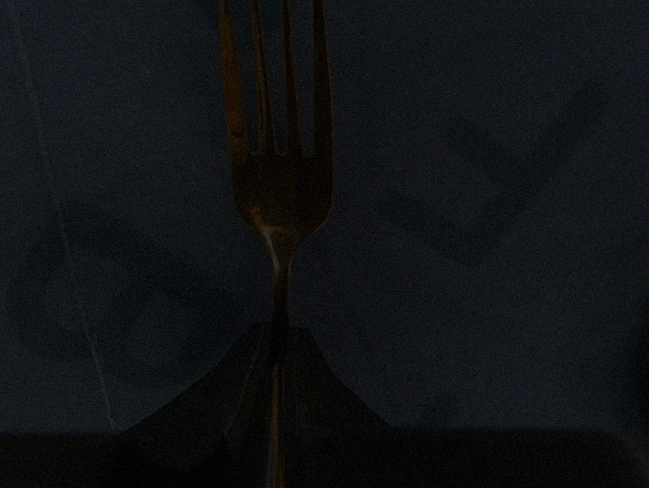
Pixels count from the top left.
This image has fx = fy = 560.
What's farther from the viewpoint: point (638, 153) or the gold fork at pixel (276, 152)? That would be point (638, 153).
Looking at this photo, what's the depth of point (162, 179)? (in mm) Estimated at 134 millimeters.
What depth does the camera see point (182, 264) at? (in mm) About 144 millimeters from the camera.
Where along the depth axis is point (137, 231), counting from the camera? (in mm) Roughly 138 millimeters.
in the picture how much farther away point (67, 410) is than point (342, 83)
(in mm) Roughly 26 millimeters.
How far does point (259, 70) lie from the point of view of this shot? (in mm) Point (259, 70) sits about 122 millimeters away.
